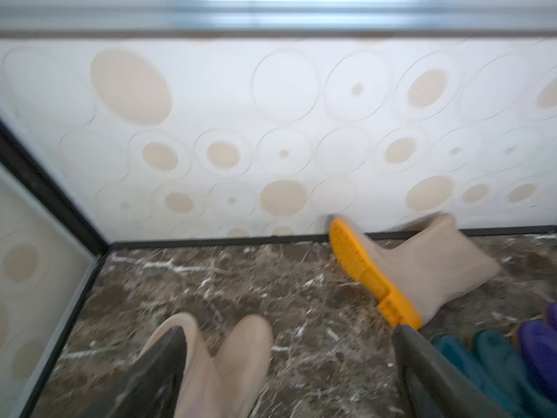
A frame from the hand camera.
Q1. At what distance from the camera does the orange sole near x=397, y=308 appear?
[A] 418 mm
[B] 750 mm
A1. [A]

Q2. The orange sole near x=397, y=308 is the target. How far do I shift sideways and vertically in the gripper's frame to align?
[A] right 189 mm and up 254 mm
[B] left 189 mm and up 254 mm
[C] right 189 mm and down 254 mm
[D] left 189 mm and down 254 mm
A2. [C]

